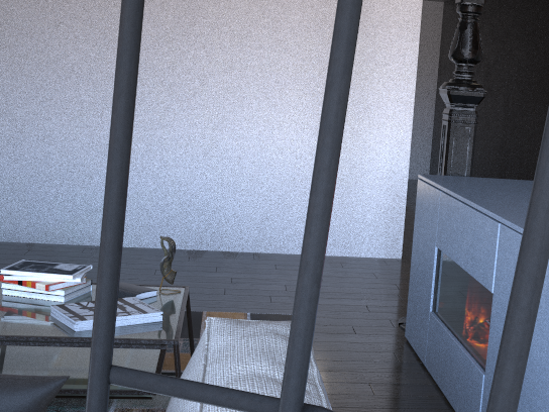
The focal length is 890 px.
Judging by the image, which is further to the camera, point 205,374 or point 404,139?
point 404,139

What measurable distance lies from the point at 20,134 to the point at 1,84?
350mm

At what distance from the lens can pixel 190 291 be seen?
207 inches

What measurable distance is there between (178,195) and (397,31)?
6.33 feet

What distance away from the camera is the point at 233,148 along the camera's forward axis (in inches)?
253

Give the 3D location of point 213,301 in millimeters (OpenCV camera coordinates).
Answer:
(-339, 536, 5054)

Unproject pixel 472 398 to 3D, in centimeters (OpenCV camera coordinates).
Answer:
(73, 71, 320)

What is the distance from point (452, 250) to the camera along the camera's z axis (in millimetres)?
3612

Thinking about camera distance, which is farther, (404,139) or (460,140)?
(404,139)

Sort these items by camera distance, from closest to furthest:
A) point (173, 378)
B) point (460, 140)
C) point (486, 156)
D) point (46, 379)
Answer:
point (173, 378) → point (46, 379) → point (460, 140) → point (486, 156)

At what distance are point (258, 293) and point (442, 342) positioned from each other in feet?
5.87

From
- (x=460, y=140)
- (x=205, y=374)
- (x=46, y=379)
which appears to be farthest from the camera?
(x=460, y=140)

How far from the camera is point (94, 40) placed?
6272 millimetres

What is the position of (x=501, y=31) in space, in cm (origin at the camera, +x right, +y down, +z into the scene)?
(240, -185, 944)

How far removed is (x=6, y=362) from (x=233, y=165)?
3352 millimetres

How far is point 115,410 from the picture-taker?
131 inches

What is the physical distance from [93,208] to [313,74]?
180 cm

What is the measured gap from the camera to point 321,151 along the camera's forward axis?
0.43 metres

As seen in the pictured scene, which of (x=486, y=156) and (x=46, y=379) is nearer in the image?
(x=46, y=379)

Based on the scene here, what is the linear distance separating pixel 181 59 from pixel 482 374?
12.6 feet

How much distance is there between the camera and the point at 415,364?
13.3ft

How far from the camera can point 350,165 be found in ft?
21.2

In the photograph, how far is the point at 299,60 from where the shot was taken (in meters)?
6.35
